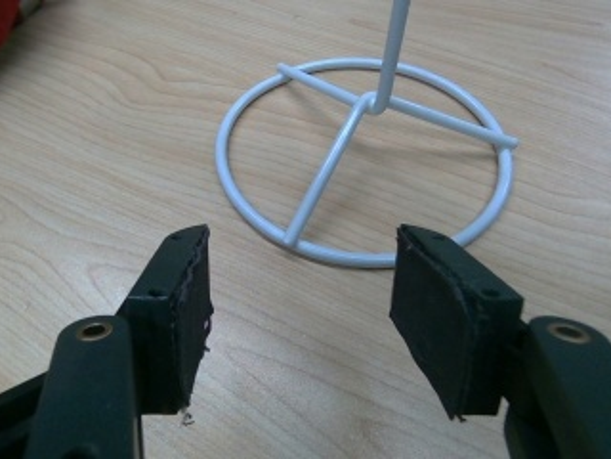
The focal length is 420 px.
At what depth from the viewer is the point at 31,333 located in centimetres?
14.2

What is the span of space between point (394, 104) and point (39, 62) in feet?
0.724

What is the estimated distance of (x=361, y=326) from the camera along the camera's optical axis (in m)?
0.149

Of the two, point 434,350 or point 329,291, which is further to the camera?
point 329,291

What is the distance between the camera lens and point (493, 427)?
0.430 feet

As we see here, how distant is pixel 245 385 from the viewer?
135 mm

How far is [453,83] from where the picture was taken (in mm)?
224

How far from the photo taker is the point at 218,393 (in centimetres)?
13.4

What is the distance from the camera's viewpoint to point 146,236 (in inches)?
6.65

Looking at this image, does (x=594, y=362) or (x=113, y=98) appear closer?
(x=594, y=362)

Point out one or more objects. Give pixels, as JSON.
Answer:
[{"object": "white wire rack", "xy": [327, 171]}]

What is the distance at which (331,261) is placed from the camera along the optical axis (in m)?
0.161

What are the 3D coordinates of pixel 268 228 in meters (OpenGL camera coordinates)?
(-0.015, 0.000, -0.167)

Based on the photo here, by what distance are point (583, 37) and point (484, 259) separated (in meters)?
0.181

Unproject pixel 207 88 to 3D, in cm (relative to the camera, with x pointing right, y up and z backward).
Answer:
(-5.5, 7.9, -22.8)

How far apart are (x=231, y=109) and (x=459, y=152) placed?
11.2 centimetres

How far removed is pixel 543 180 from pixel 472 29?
126mm

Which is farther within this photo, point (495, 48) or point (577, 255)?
point (495, 48)
